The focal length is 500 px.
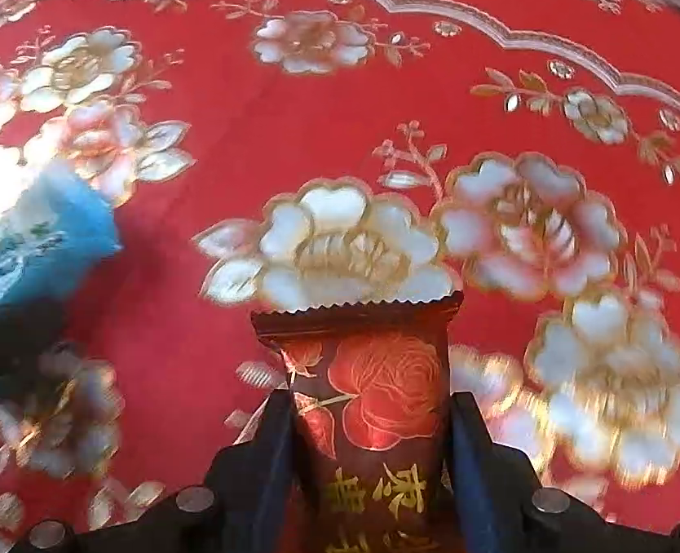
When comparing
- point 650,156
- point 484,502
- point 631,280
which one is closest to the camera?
point 484,502

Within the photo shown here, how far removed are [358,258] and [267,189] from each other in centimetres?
3.8

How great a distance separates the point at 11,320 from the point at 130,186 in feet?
0.214

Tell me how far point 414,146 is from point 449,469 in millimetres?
106

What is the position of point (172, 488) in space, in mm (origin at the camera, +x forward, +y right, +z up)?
(122, -46, -57)

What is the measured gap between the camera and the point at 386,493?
9.7cm

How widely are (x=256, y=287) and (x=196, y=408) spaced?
39 mm

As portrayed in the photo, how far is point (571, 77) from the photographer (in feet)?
0.587

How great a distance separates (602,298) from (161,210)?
144 mm

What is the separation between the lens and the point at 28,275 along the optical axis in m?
0.125

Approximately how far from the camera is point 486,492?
7.9cm

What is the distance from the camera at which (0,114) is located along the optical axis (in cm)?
18.3

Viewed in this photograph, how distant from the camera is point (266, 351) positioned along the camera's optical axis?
0.137m

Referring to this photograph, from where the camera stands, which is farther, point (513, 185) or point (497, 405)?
point (513, 185)

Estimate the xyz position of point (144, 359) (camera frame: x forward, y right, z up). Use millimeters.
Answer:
(137, -57, -24)

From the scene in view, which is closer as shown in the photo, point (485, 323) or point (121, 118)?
point (485, 323)

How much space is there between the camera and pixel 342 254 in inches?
5.85

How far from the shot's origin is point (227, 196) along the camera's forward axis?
0.159m

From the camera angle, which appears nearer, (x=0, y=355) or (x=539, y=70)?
(x=0, y=355)

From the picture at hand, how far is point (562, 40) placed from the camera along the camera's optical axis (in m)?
0.189

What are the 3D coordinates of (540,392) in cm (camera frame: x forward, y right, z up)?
(12.9, 5.5, -3.2)

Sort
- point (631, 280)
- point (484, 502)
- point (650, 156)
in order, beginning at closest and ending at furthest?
1. point (484, 502)
2. point (631, 280)
3. point (650, 156)

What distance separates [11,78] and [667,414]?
302mm
